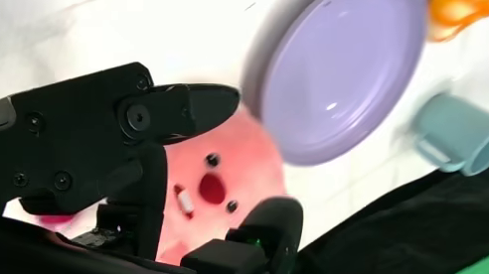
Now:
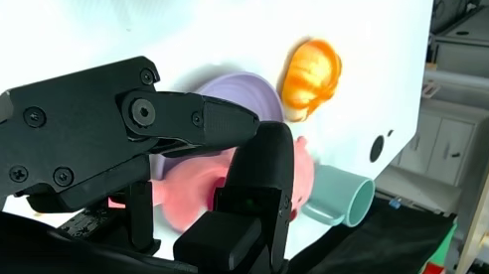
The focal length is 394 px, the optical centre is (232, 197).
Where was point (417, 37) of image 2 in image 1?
out of view
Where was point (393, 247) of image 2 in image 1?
out of view
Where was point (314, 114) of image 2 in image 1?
[463, 33]
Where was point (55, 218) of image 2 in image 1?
hidden
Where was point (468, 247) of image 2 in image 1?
out of view
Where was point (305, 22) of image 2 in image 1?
out of view
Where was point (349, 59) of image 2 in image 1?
out of view
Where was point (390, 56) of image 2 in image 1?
out of view
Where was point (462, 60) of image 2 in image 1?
out of view
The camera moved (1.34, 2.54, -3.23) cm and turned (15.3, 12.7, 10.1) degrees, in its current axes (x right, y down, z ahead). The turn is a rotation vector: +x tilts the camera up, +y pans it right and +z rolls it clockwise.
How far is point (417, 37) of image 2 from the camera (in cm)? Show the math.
Same point in image 1: out of view, so can't triangulate
Depth: about 77.2 cm
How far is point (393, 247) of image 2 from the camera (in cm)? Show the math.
Same point in image 1: out of view, so can't triangulate
Depth: about 108.1 cm
